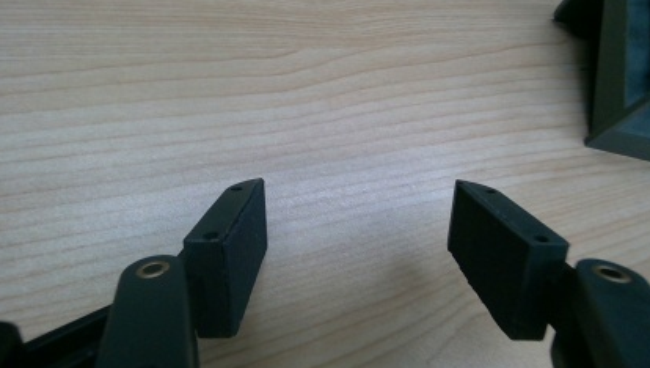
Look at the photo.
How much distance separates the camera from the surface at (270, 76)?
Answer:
141 mm
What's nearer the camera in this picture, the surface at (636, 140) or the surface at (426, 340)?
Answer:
the surface at (426, 340)
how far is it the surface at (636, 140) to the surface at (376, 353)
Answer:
150 mm
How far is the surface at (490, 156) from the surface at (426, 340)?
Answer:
82 mm
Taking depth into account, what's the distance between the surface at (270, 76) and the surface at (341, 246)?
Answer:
76 mm
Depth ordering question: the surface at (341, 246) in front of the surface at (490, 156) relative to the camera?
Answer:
yes
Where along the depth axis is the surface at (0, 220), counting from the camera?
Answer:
99 mm
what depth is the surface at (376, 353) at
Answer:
102 mm
